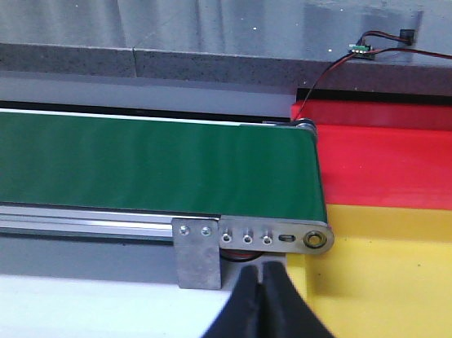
> I'd like the distance from the camera to the yellow tray at (408, 309). (Unit: metres) No need to be exact. Just the number.
0.30
> I'd like the distance from the camera to the red tray at (408, 163). (Unit: metres) No need to be exact. Just the number.
0.49
> I'd like the distance from the camera to the metal bracket. (Unit: metres) No need to be exact. Just the number.
0.30
> Does the metal bracket surpass 0.08 m in width?
no
> What's the length of the vector from the metal bracket at (200, 252) to the yellow tray at (408, 309) (metres)? No need to be exact. Just the number.
0.16
